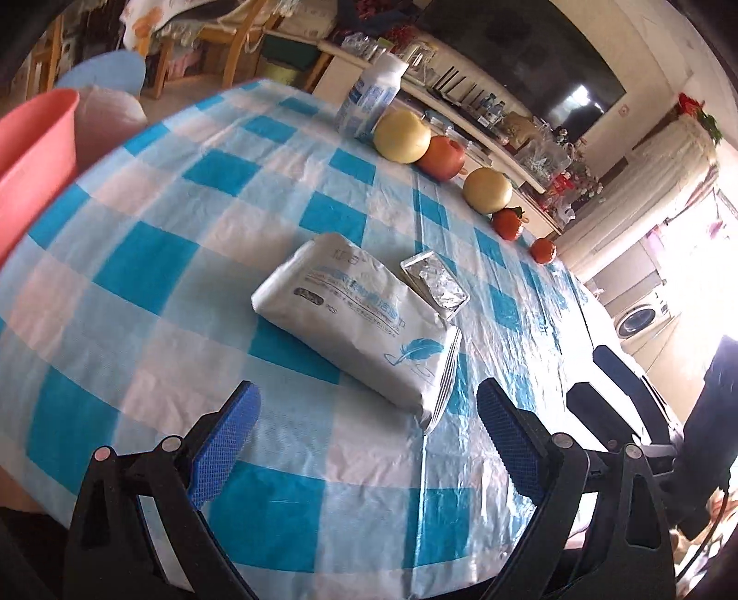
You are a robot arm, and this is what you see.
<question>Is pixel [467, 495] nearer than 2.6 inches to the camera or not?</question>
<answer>No.</answer>
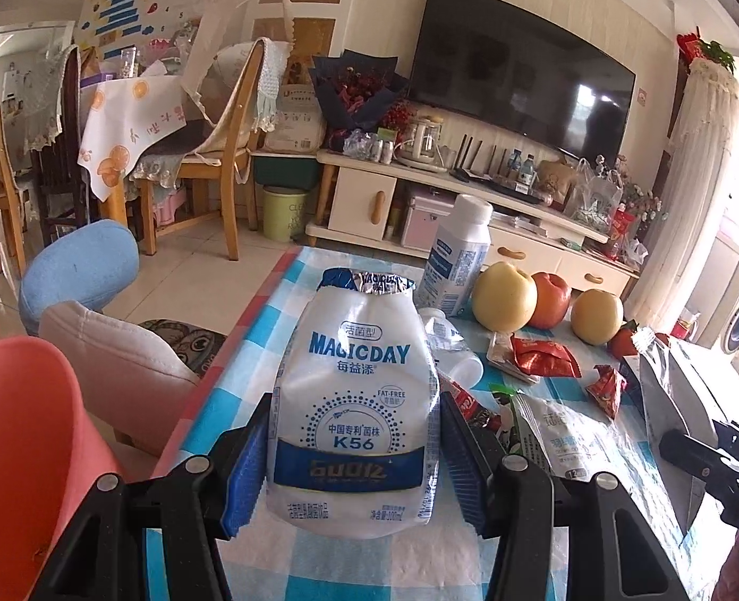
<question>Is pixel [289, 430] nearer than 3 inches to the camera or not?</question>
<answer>No.</answer>
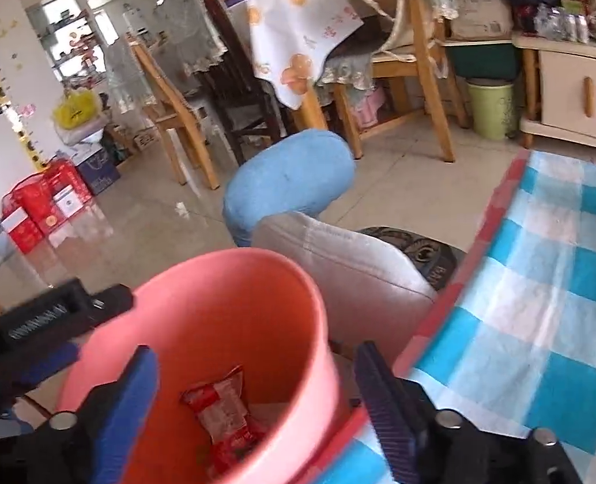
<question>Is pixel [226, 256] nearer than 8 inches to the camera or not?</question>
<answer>No.</answer>
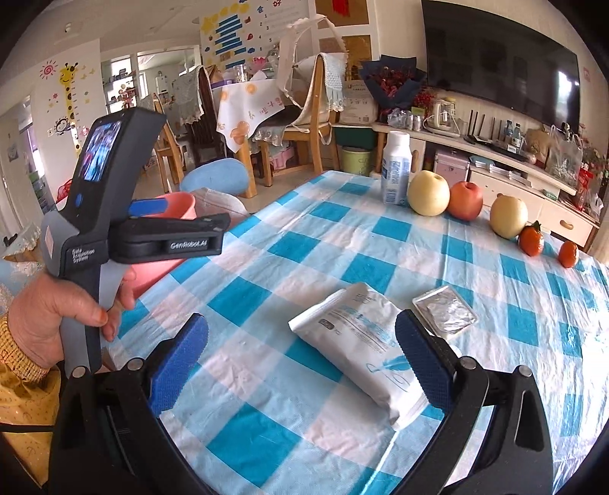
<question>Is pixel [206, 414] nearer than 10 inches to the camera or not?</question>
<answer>Yes.</answer>
